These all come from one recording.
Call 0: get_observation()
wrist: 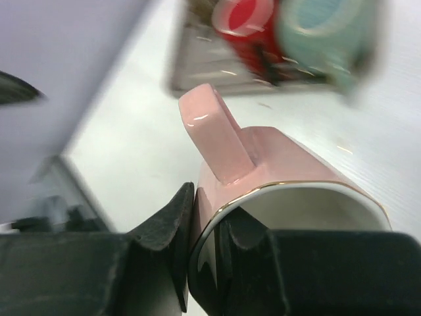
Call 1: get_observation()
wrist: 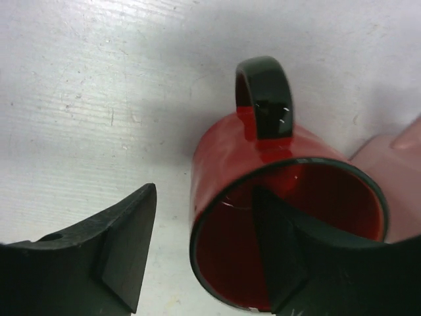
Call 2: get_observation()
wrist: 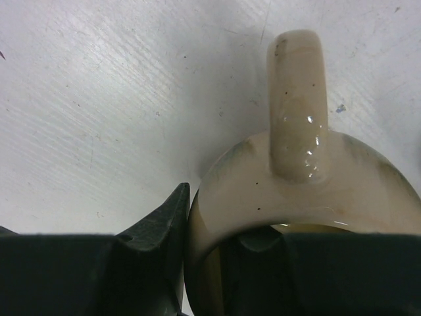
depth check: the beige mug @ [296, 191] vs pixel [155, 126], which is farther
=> Measured from the camera, the farther of the beige mug @ [296, 191] and pixel [155, 126] is pixel [155, 126].
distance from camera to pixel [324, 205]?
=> The distance from the camera to pixel [324, 205] is 71mm.
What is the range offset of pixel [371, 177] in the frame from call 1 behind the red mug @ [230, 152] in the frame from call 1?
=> How much farther pixel [371, 177] in the frame from call 1 is than the red mug @ [230, 152] in the frame from call 1 from the camera: 49mm.
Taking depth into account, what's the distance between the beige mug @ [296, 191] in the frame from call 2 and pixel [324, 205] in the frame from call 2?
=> The distance from the beige mug @ [296, 191] in the frame from call 2 to pixel [324, 205] in the frame from call 2 is 8mm.
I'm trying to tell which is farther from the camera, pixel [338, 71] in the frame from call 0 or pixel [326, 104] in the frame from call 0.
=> Comparing how far pixel [338, 71] in the frame from call 0 and pixel [326, 104] in the frame from call 0 are from the camera, the farther is pixel [326, 104] in the frame from call 0.
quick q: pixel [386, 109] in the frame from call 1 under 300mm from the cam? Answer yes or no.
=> yes
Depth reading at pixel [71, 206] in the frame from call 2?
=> The distance from the camera to pixel [71, 206] in the frame from call 2 comes out to 182mm.
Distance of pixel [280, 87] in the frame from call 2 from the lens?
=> Pixel [280, 87] in the frame from call 2 is at a depth of 71mm.
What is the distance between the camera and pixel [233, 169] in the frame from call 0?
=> The estimated depth of pixel [233, 169] in the frame from call 0 from the camera is 97mm.
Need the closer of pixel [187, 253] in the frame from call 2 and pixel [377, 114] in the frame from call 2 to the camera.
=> Checking pixel [187, 253] in the frame from call 2 against pixel [377, 114] in the frame from call 2, the one with less depth is pixel [187, 253] in the frame from call 2.
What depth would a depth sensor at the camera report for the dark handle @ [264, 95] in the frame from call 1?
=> Judging by eye, the dark handle @ [264, 95] in the frame from call 1 is 91mm from the camera.
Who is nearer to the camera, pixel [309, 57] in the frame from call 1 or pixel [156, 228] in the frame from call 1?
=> Measured from the camera, the closer of pixel [309, 57] in the frame from call 1 and pixel [156, 228] in the frame from call 1 is pixel [309, 57] in the frame from call 1.
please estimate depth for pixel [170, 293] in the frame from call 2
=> The estimated depth of pixel [170, 293] in the frame from call 2 from the camera is 63mm.
